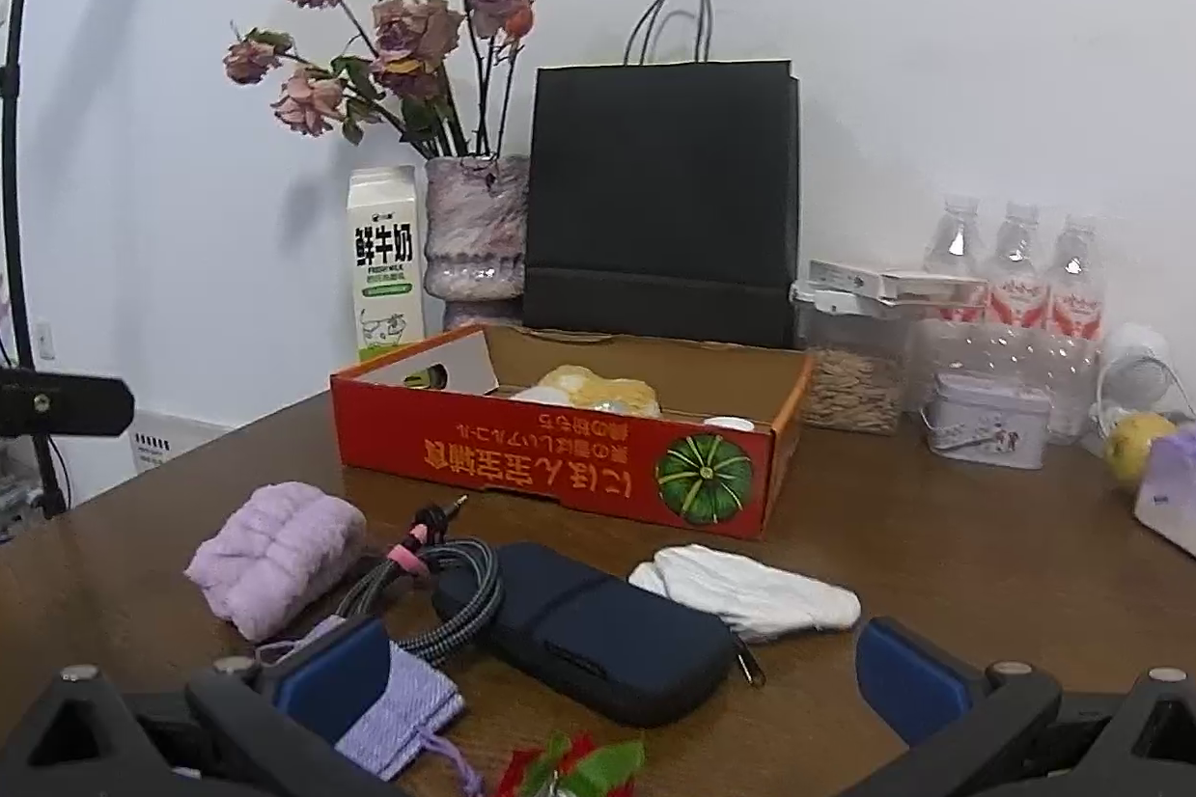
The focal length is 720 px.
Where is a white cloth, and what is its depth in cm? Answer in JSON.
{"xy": [745, 588], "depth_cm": 34.7}
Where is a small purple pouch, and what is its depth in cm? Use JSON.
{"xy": [398, 718], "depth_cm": 25.4}
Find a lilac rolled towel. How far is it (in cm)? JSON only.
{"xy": [277, 559], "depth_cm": 31.9}
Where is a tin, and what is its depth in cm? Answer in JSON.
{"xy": [987, 419], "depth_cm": 54.9}
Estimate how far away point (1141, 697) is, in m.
0.071
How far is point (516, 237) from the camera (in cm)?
68.4
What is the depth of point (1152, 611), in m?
0.336
